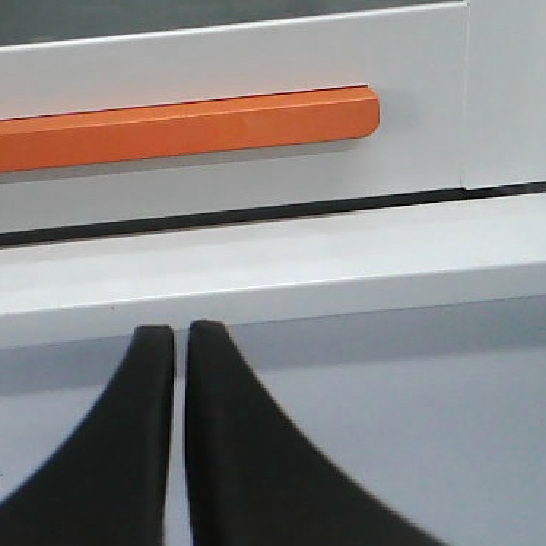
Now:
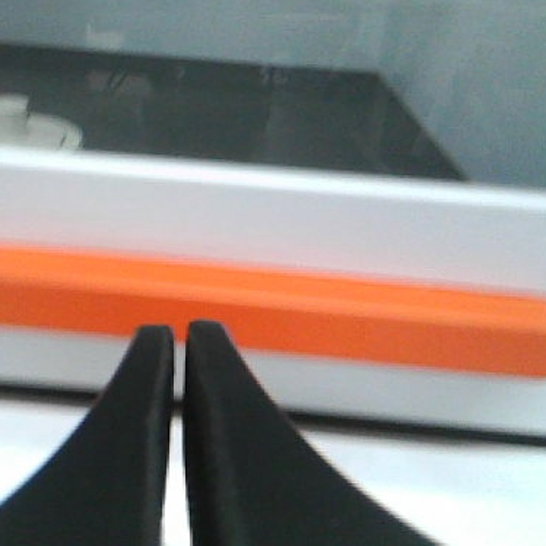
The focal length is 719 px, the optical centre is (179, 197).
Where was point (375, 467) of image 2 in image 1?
[275, 230]
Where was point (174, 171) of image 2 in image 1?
[92, 43]
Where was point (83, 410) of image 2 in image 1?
[64, 239]
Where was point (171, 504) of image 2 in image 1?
[134, 273]
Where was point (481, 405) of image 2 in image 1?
[341, 178]
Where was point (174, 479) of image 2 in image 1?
[134, 260]
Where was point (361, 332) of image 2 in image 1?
[239, 126]
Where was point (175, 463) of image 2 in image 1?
[133, 252]
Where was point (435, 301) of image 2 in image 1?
[287, 100]
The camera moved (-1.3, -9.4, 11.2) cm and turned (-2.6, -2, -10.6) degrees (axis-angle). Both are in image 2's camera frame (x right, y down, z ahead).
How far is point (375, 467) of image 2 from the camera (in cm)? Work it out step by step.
Match in image 1: (275, 230)
Lens distortion: small
Corrected for the turn = (275, 230) rotated by (2.6, 2, 10.6) degrees = (296, 217)
Parallax in y = 217 − 467 = -250 px
Pixels from centre = 217 − 197 = 20 px
Depth = (focal length × move down − pixels from centre × move ahead) ÷ parallax = (719 × (-9.4) − 20 × 11.2) ÷ (-250) = (-6758.6 − 224) ÷ (-250) = -6982.6 ÷ (-250) = 27.9 cm
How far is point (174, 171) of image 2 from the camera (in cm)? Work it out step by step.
Match in image 1: (92, 43)
Lens distortion: small
Corrected for the turn = (92, 43) rotated by (2.6, 2, 10.6) degrees = (149, -2)
Parallax in y = -2 − 171 = -173 px
Pixels from centre = -2 − 197 = -199 px
Depth = (focal length × move down − pixels from centre × move ahead) ÷ parallax = (719 × (-9.4) − (-199) × 11.2) ÷ (-173) = (-6758.6 − (-2228.8)) ÷ (-173) = -4529.8 ÷ (-173) = 26.2 cm
